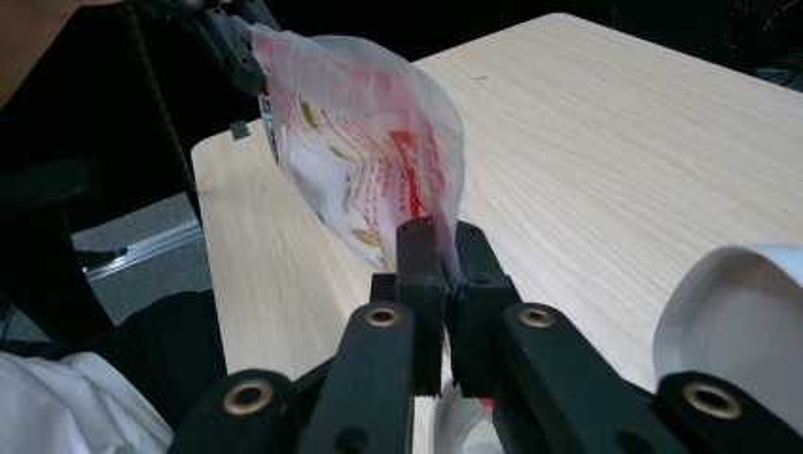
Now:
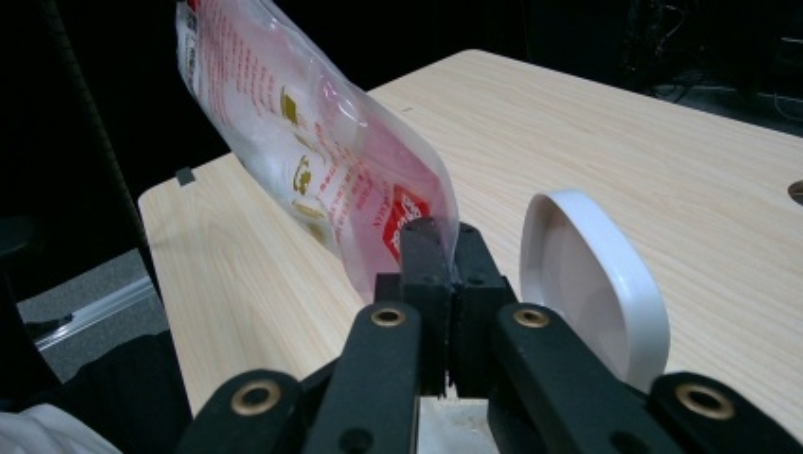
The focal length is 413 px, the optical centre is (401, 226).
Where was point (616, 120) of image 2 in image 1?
[736, 112]
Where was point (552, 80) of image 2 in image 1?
[655, 56]
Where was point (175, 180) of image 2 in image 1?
[229, 133]
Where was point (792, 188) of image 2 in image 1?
out of view
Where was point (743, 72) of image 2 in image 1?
out of view
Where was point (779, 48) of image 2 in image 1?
out of view
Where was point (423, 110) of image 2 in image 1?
[500, 80]
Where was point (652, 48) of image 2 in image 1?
[762, 22]
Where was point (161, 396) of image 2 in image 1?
[202, 360]
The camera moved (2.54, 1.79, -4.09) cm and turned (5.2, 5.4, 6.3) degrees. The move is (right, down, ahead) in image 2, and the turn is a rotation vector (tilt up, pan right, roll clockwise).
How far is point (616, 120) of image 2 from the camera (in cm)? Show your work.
Same point in image 1: (736, 112)
Lens distortion: small
Corrected for the turn = (736, 112) rotated by (-5.2, -5.4, -6.3) degrees = (658, 127)
Shift in x = 658 - 616 = 42 px
Pixels from centre = 658 - 401 = 257 px
Depth = (focal length * move right - pixels from centre * move ahead) / shift = (413 * 2.54 - 257 * (-4.09)) / 42 = (1049.02 - (-1051.13)) / 42 = 2100.15 / 42 = 50.0 cm
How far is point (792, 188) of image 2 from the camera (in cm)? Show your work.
Same point in image 1: out of view, so can't triangulate
Estimated depth ~ 37.0 cm
